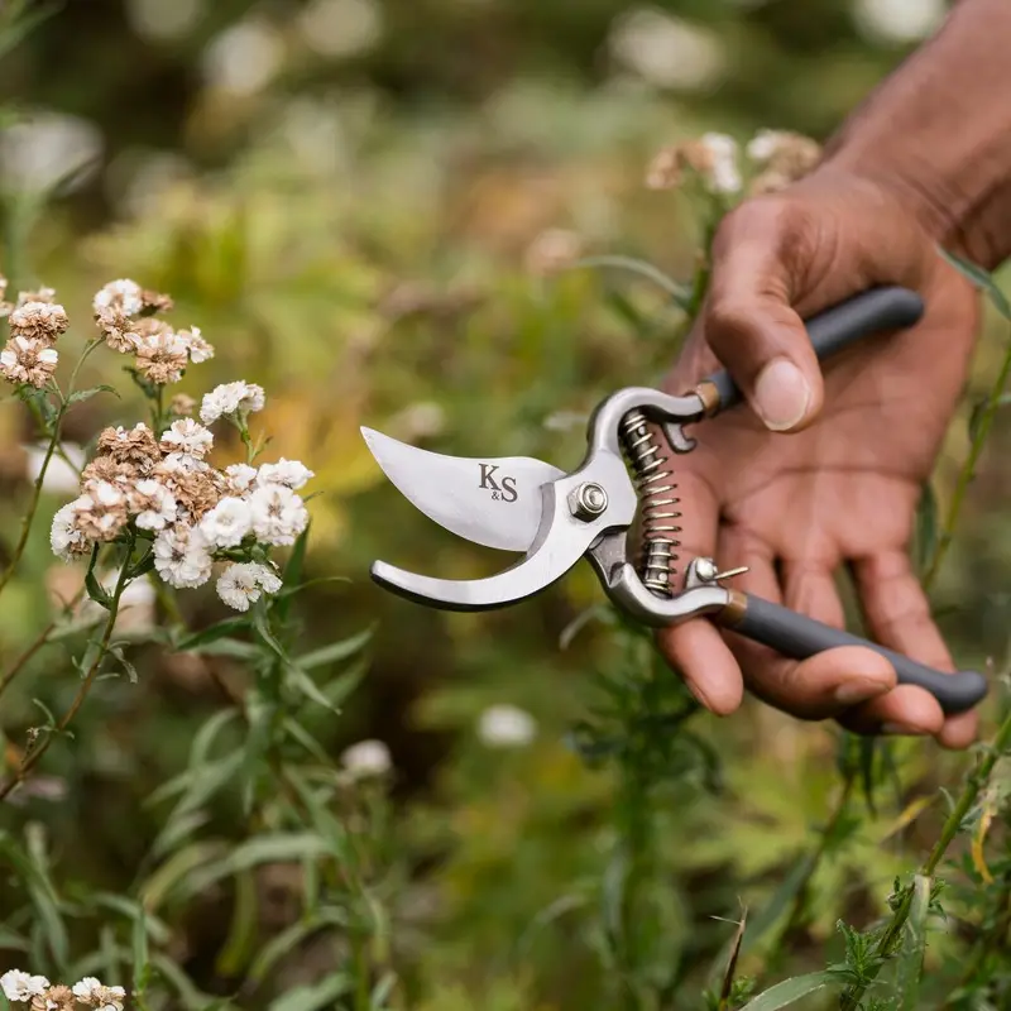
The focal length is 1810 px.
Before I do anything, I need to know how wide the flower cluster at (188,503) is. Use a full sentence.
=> The real-world width of the flower cluster at (188,503) is close to 6 centimetres.
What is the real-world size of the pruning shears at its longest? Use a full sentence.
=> The object referred to as the pruning shears is roughly 20 centimetres long.
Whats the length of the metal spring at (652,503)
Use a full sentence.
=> The true length of the metal spring at (652,503), not its pixel size, is 6 centimetres.
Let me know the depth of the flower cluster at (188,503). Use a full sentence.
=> From where the picture was taken, the flower cluster at (188,503) is about 48 centimetres away.
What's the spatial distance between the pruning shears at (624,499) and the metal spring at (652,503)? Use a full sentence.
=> Taking depth into account, the pruning shears at (624,499) and the metal spring at (652,503) are 1 centimetre apart.
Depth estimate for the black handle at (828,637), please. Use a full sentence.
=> The depth of the black handle at (828,637) is 59 centimetres.
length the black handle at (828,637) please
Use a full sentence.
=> At its longest, the black handle at (828,637) measures roughly 9 centimetres.
